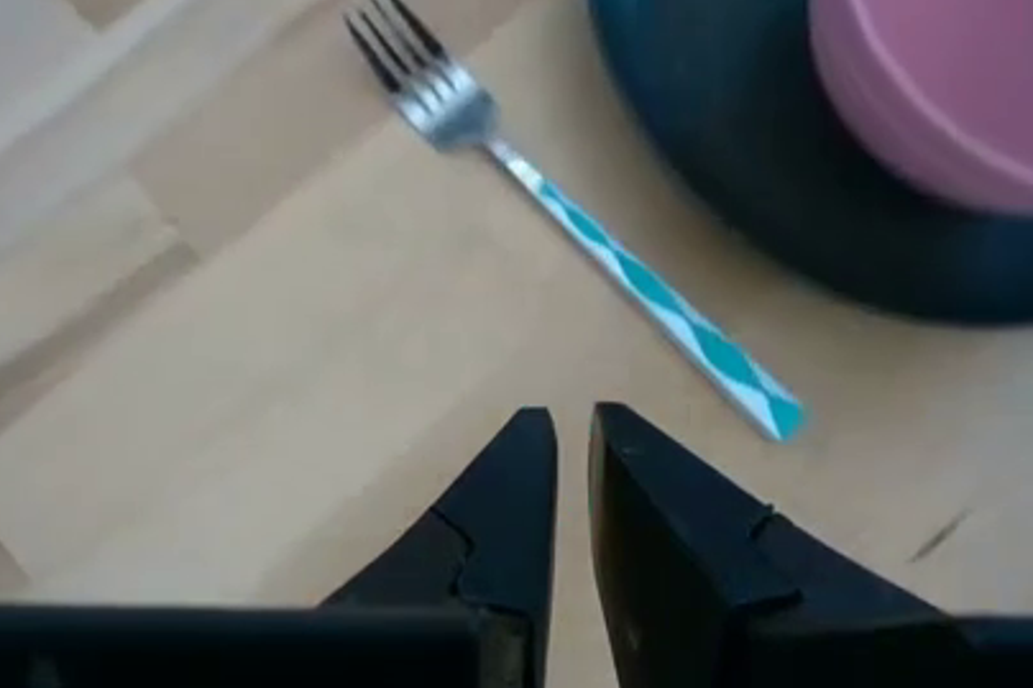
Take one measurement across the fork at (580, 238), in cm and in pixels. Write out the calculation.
Real size ≈ 21.5 cm
Edge pixels: (356, 11), (778, 439)
Size in the image = √((778 − 356)² + (439 − 11)²) = 601 px
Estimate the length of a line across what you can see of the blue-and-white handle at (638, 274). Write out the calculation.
Real size ≈ 14.1 cm
Edge pixels: (508, 144), (796, 432)
Size in the image = √((796 − 508)² + (432 − 144)²) = 407 px
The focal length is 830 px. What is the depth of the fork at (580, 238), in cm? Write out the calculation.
Distance = focal length × real size / size in the image = 830 × 21.5 / 601 = 29.7 cm
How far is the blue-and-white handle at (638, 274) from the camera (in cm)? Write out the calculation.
Distance = focal length × real size / size in the image = 830 × 14.1 / 407 = 28.8 cm
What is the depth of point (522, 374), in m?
0.285
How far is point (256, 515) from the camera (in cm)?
26.9
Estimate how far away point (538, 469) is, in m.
0.084
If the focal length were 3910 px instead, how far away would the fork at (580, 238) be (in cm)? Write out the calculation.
Distance = focal length × real size / size in the image = 3910 × 21.5 / 601 = 139.9 cm
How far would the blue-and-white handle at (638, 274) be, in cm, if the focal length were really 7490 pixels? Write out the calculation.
Distance = focal length × real size / size in the image = 7490 × 14.1 / 407 = 259.5 cm
